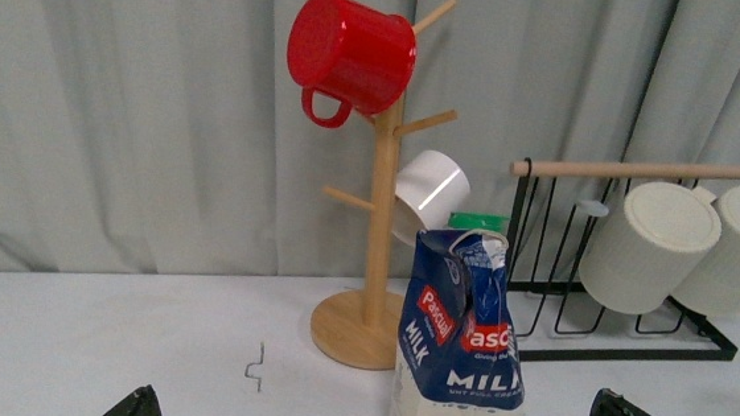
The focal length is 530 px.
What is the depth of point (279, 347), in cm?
52.3
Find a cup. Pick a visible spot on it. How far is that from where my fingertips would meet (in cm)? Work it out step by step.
Where the fingertips would meet: pixel (363, 392), depth ≈ 10.2 cm
Cup: pixel (350, 52), depth ≈ 34.8 cm
Forward = object depth - fingertip depth = 34.8 - 10.2 = 24.6 cm
Right of the fingertips ≈ 1.4 cm
Down from the fingertips ≈ -17.3 cm
Total distance = √(forward² + right² + down²) = √(24.6² + 1.4² + (-17.3)²) = 30.1 cm
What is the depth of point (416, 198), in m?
0.467
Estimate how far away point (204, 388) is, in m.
0.471
